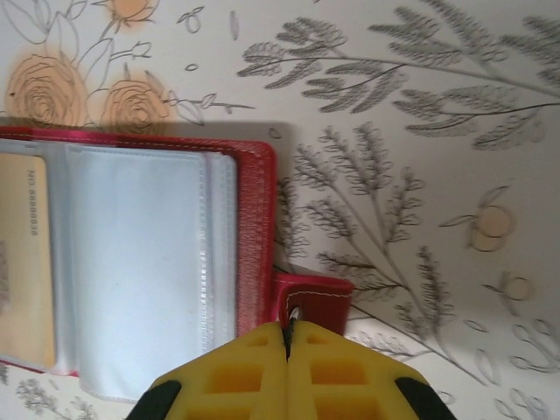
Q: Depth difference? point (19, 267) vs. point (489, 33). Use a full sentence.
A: The offset in depth of point (19, 267) relative to point (489, 33) is 0.047 m.
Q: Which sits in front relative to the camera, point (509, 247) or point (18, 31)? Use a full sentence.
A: Between point (509, 247) and point (18, 31), the one more in the foreground is point (509, 247).
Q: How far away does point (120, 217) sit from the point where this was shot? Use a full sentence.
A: From where the picture was taken, point (120, 217) is about 0.115 m away.
